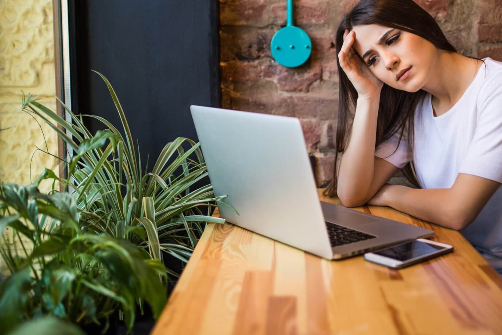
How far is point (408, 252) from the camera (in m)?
0.96
